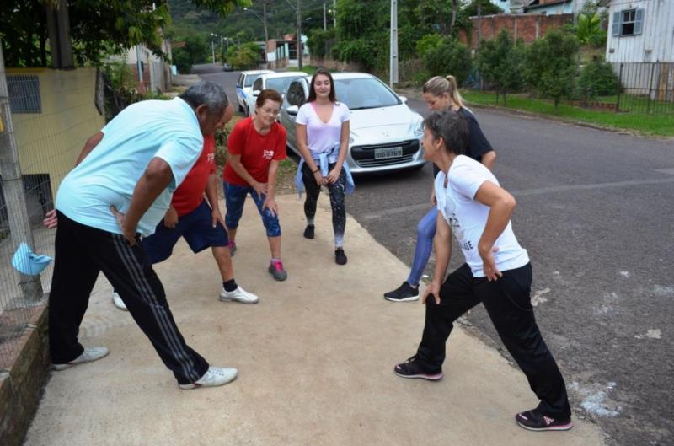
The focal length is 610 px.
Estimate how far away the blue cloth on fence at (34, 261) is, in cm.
351.2
